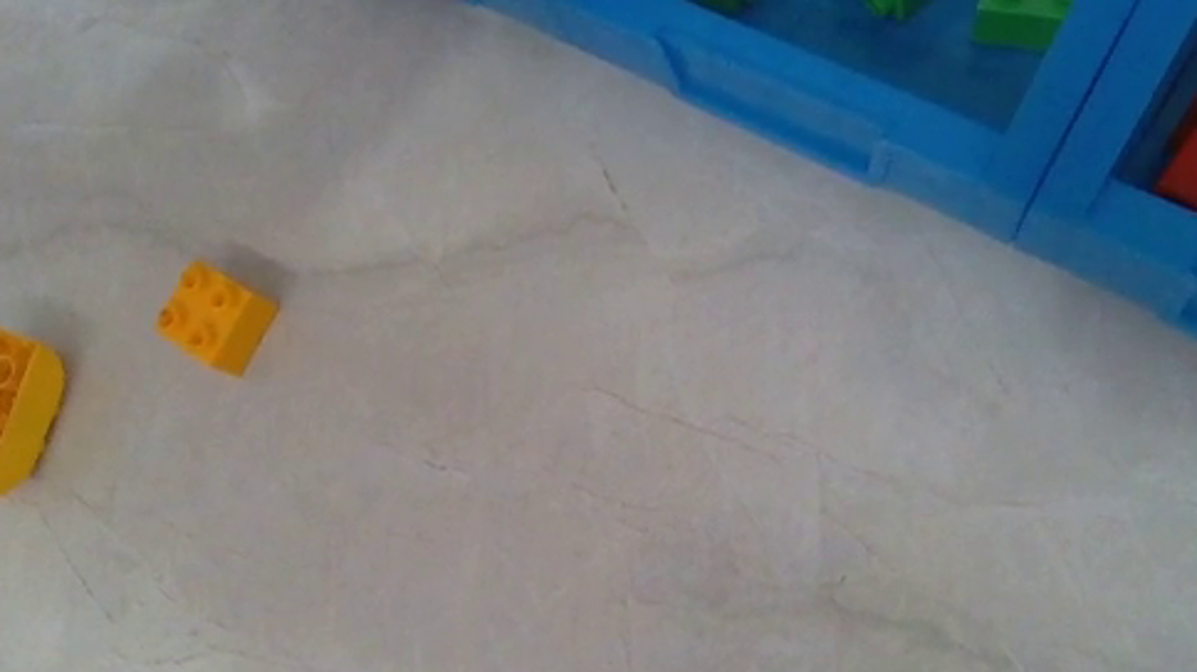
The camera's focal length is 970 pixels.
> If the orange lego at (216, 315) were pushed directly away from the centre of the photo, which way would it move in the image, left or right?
left
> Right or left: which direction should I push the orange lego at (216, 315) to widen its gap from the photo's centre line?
left
